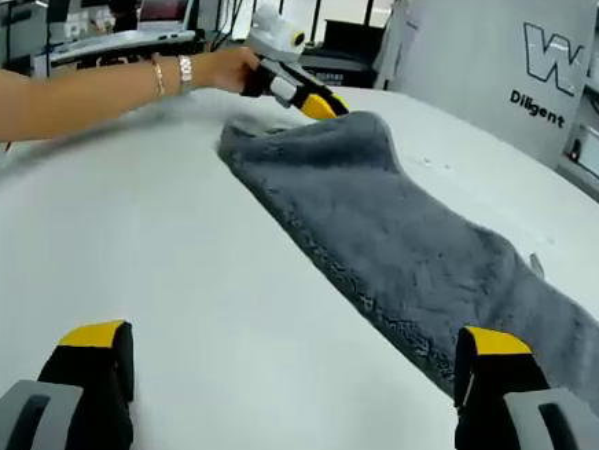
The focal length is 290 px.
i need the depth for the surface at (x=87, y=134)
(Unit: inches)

Approximately 12.6 inches.

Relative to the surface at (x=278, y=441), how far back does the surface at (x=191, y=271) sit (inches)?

Approximately 2.9 inches.

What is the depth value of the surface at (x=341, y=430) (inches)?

Approximately 4.5 inches.

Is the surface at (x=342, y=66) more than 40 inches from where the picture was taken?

Yes.

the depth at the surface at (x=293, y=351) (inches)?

Approximately 5.8 inches.

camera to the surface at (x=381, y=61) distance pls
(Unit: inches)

Approximately 86.5 inches.

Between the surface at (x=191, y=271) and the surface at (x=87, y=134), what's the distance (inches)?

Approximately 12.3 inches.

